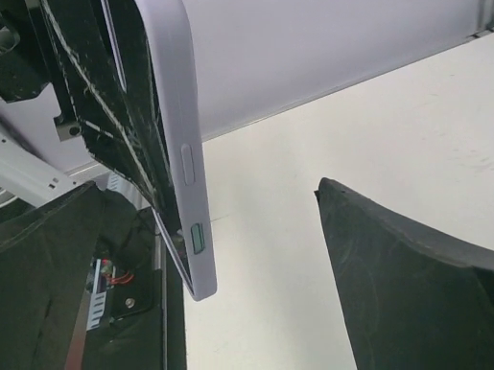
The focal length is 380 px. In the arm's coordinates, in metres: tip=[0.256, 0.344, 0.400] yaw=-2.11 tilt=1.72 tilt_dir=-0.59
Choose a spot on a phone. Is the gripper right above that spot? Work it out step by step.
Phone: at (163, 102)
Where the gripper would land: below the picture
Gap right in the picture ≈ 0.006 m
Gap up in the picture ≈ -0.012 m (measured parallel to the ground, though from here the point appears above the landing spot)
Picture right, in the arm's axes = (cos(yaw), sin(yaw)) = (cos(-2.11), sin(-2.11)) = (-0.513, -0.858)
Picture up, in the arm's axes = (-sin(yaw), cos(yaw)) = (0.858, -0.513)
Move = gap right × picture right + gap up × picture up = 0.006 × (-0.513, -0.858) + (-0.012) × (0.858, -0.513) = (-0.013, 0.001) m
New position = tip + move = (0.256, 0.344) + (-0.013, 0.001) = (0.243, 0.345) m
Distance to move = √((-0.013)² + 0.001²) = 0.013 m
Lined up (within 0.02 m)? 0.013 < 0.02, so yes
